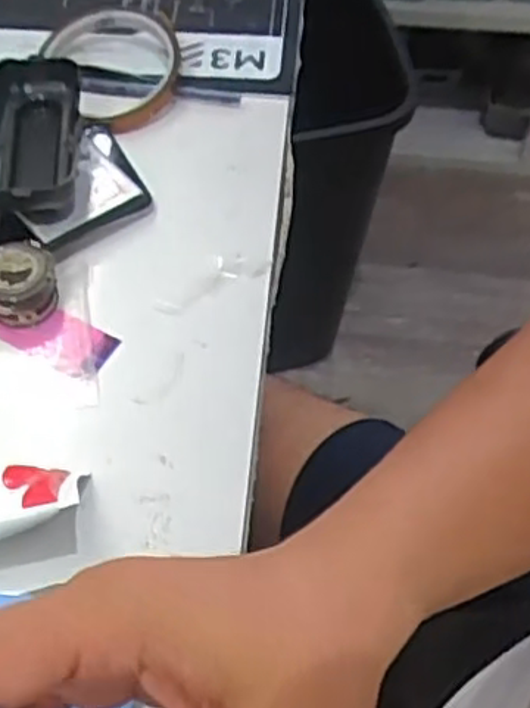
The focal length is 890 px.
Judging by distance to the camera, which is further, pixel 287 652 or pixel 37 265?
pixel 37 265

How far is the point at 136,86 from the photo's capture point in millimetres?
549

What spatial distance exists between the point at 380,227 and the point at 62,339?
111.2cm

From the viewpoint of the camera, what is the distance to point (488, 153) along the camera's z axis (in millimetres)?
1610

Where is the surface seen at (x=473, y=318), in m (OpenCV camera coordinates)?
(0.317, -0.054, 1.419)

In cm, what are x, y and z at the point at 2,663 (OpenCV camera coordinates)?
(-6.7, 7.8, 21.7)

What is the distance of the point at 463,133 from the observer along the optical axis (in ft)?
5.333

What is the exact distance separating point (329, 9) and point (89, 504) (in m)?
0.924

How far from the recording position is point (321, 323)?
126.2cm

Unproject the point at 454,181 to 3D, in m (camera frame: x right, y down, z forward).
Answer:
(0.318, -0.293, 1.574)

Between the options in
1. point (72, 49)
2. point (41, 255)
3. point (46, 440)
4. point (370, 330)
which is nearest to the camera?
point (46, 440)

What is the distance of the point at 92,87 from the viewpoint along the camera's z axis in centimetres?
55.1

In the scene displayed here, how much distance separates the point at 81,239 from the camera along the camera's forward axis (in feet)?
1.547

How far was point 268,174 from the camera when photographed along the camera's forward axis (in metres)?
0.514

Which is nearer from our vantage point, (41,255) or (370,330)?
(41,255)

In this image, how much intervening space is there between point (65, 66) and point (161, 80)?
0.195 feet

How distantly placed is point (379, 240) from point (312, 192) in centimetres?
48.6

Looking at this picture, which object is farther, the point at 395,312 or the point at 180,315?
the point at 395,312

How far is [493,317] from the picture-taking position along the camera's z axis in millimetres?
1418

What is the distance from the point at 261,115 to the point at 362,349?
0.866 meters

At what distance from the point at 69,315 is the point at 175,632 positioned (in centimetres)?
25.2

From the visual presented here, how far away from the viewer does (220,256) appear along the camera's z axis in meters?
0.475

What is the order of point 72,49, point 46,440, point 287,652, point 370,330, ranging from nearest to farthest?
1. point 287,652
2. point 46,440
3. point 72,49
4. point 370,330
